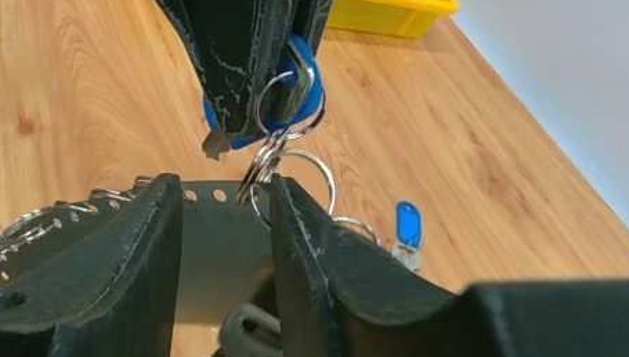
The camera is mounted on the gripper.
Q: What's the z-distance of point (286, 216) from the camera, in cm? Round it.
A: 12 centimeters
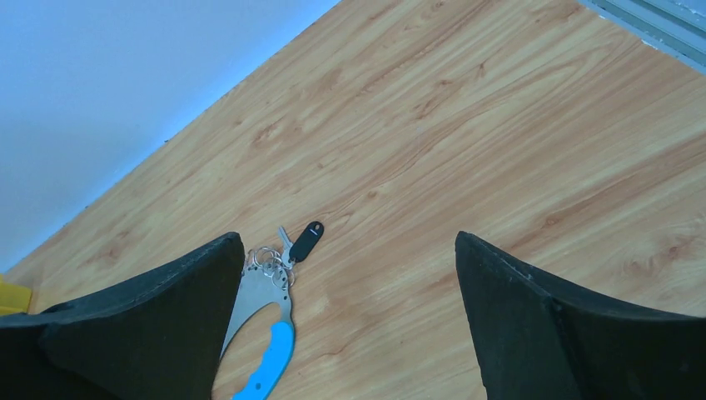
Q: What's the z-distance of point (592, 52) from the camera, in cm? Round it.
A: 31 centimeters
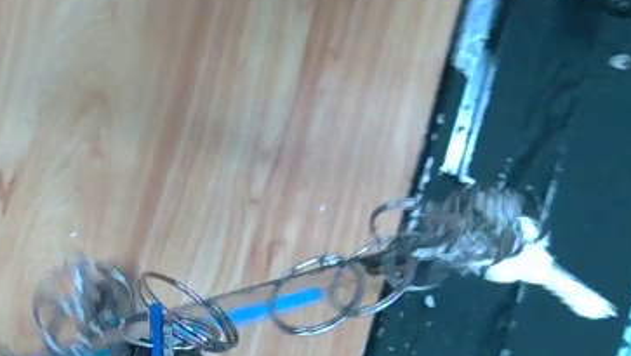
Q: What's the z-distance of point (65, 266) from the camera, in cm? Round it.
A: 38 centimeters
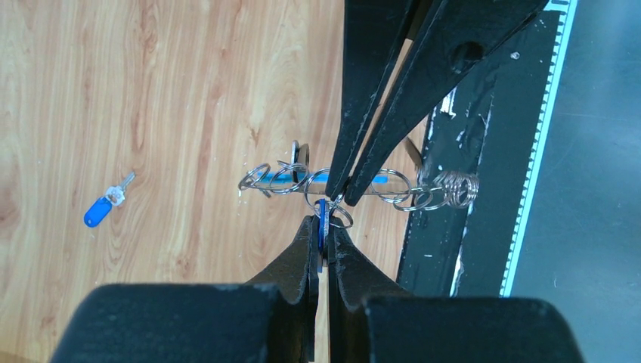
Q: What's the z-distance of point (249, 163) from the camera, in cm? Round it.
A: 41 centimeters
